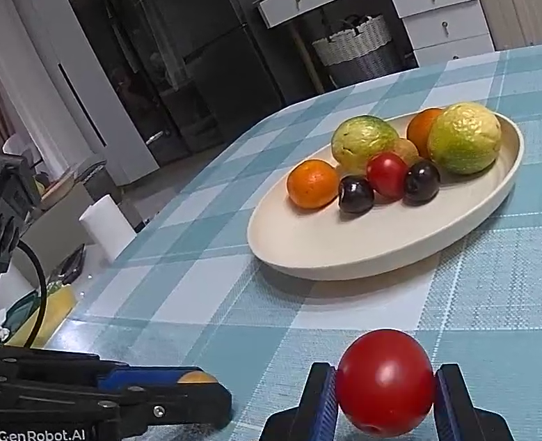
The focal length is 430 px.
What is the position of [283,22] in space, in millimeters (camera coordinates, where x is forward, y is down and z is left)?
(2062, -1023, -12)

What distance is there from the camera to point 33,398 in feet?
0.50

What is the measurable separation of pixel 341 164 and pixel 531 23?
5.678 feet

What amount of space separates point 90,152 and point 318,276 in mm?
3760

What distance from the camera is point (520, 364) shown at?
0.468 ft

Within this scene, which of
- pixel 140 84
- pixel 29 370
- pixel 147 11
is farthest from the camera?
pixel 140 84

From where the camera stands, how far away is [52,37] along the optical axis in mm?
2995

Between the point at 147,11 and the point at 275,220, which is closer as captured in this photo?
the point at 275,220

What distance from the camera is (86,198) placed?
139.5 cm

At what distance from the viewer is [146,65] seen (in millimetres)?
2847

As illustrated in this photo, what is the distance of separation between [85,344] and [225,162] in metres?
0.35

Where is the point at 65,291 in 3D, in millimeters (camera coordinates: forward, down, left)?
(703, 111, 378)

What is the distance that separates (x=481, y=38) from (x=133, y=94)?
96.76 inches

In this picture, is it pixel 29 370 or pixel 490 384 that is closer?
pixel 490 384

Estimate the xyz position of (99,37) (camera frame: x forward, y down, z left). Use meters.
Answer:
(2.860, -1.375, 1.367)

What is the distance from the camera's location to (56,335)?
1.493 ft

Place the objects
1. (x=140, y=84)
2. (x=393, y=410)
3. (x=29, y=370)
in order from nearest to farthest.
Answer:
(x=393, y=410) → (x=29, y=370) → (x=140, y=84)

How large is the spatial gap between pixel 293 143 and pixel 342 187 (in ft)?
0.86

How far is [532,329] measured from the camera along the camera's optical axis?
0.501ft

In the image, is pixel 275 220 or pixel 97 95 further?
pixel 97 95

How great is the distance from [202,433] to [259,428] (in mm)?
39

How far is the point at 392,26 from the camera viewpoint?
1.99 m

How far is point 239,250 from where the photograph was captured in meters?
0.36
